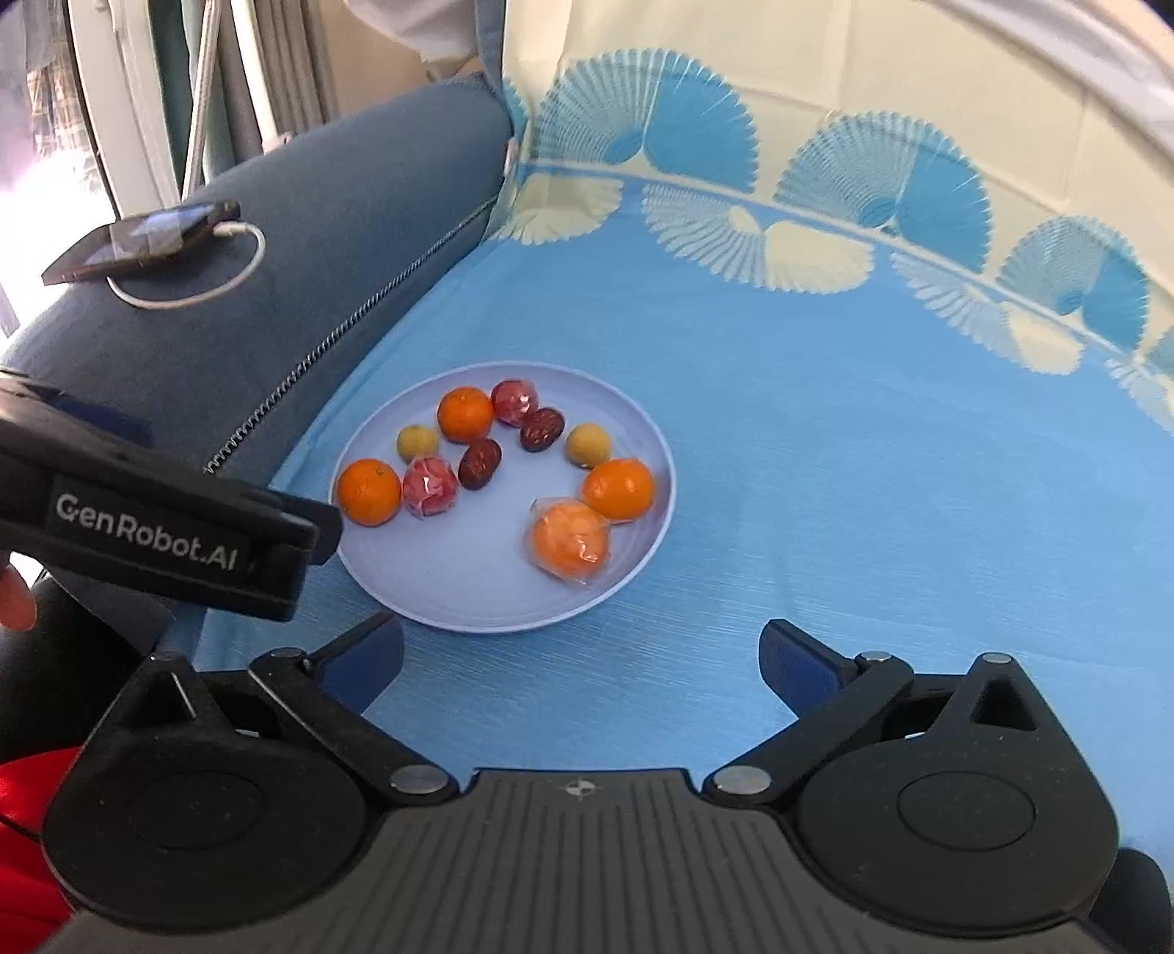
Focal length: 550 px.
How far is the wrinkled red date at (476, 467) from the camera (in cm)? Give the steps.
Actual size ≈ 3.4 cm
Edges: (464, 487), (493, 440)
Size in the image = sqrt((493 - 464)^2 + (487 - 440)^2) = 55 px
Depth = focal length * actual size / size in the image = 550 * 3.4 / 55 = 34.0 cm
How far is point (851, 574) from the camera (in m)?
0.294
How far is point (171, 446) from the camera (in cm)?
24.9
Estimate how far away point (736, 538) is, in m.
0.314
